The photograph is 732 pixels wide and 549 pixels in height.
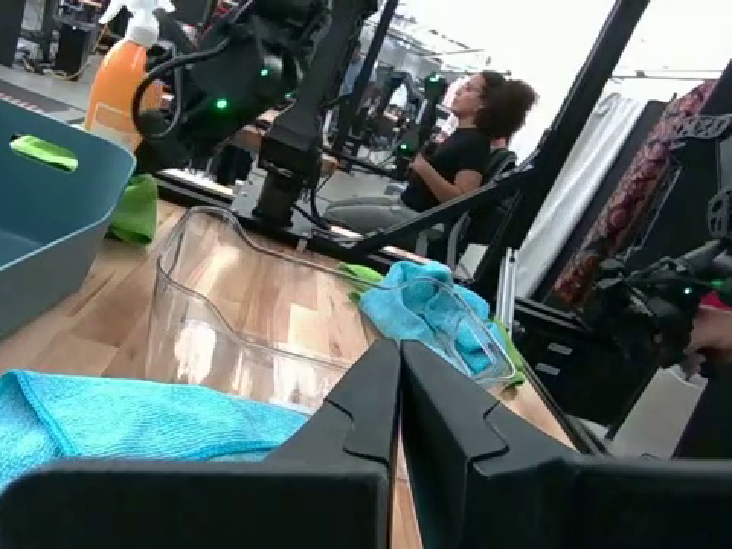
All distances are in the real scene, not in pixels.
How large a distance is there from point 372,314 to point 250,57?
31.2cm

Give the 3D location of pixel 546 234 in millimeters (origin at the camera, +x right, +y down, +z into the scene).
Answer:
(1256, -280, 3458)

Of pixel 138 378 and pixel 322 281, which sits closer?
pixel 138 378

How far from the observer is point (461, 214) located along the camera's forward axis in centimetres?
76.9

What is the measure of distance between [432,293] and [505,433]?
22.49 inches

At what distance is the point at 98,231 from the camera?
0.394 metres

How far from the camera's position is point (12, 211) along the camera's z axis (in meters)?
0.447

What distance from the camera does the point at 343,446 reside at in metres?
0.061

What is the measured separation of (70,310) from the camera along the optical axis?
400mm

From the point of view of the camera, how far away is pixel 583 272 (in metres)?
2.766

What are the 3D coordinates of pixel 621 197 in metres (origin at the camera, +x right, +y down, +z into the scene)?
(1.382, -0.416, 2.688)

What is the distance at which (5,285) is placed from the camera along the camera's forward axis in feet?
0.978

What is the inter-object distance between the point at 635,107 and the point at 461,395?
380.8 cm

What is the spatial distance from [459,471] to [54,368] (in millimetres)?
357

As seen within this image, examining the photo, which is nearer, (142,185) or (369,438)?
(369,438)

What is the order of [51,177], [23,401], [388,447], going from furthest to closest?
[51,177] > [23,401] > [388,447]

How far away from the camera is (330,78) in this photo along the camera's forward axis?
68.2 cm

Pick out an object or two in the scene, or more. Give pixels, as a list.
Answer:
- person (478, 130)
